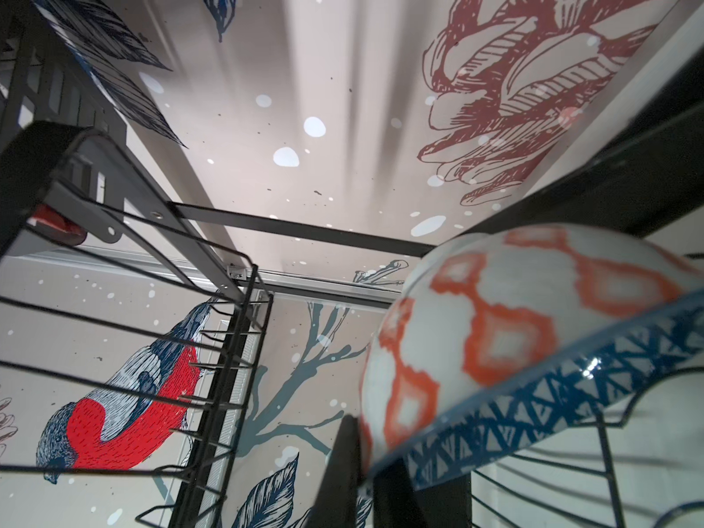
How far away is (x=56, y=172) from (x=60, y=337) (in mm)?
736

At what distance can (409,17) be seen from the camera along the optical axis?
20.0 cm

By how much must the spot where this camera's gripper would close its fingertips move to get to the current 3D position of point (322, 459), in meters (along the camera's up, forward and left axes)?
(-0.292, 0.469, 0.059)

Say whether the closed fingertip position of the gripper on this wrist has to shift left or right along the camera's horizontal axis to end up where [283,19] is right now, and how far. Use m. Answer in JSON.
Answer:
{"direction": "left", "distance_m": 0.055}

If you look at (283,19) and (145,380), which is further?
(145,380)

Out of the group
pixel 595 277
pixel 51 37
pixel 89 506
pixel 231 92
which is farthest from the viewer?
pixel 89 506

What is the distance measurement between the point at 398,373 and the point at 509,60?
0.779ft

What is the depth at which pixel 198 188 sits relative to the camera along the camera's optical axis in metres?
0.426

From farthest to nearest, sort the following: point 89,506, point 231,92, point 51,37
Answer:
point 89,506, point 231,92, point 51,37

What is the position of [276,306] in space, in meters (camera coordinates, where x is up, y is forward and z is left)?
(-0.085, 0.660, 0.164)

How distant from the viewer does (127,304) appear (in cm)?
64.4

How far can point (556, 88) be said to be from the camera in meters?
0.216

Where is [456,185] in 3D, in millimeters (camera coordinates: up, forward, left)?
(83, 330, -120)

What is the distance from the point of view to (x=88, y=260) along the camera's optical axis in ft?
2.115

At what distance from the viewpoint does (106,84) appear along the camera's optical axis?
297 mm

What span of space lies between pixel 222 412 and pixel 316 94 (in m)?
0.269

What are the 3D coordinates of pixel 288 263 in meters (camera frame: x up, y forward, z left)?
(0.002, 0.605, 0.126)

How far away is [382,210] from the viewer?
15.70 inches

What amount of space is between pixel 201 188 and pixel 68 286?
1.535ft

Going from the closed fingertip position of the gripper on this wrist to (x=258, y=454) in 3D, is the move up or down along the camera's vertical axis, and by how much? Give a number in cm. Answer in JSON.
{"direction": "down", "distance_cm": 28.0}

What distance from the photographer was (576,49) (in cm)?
19.2

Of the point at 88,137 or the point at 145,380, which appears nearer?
the point at 88,137

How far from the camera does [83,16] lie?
0.243 meters

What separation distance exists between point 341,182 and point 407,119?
0.120 metres

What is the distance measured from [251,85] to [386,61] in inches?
4.94

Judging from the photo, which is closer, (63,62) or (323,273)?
(63,62)

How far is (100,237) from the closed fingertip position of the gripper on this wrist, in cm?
22.0
